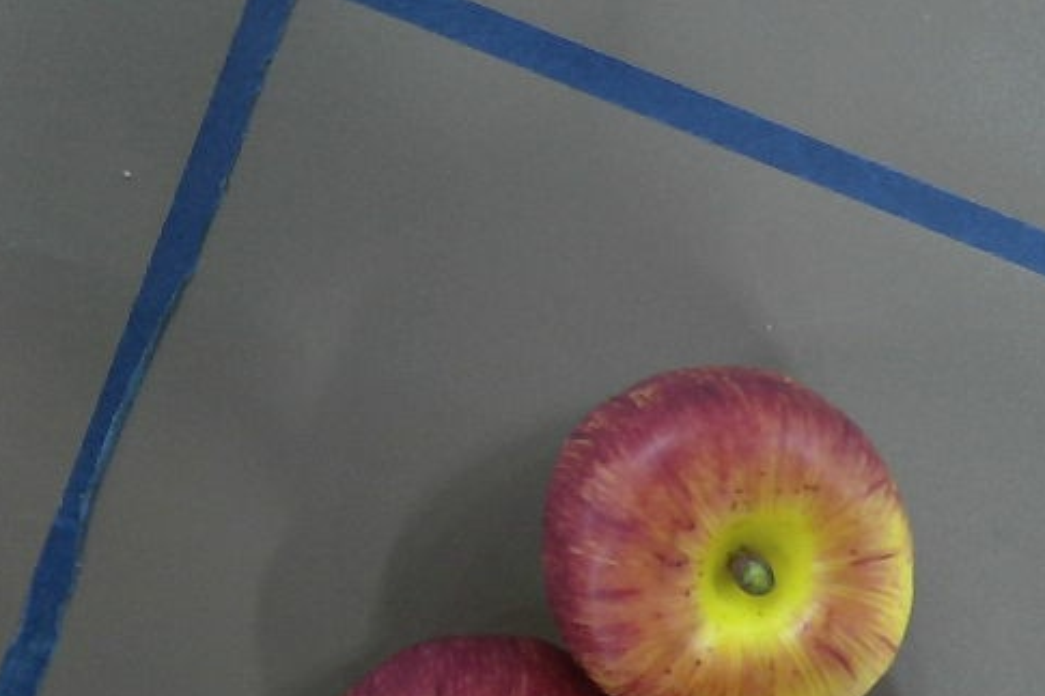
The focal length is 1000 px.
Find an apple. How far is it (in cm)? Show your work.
Pixel: (729, 539)
Edges: (545, 527), (912, 559)
Size in pixels = √((912 − 545)² + (559 − 527)²) = 368 px
Physical size ≈ 6.5 cm
Distance from the camera = focal length × physical size / size in pixels = 1000 × 6.5 / 368 = 17.7 cm
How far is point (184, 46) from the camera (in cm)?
21.7
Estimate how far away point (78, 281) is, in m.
0.22
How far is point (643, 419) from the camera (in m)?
0.17
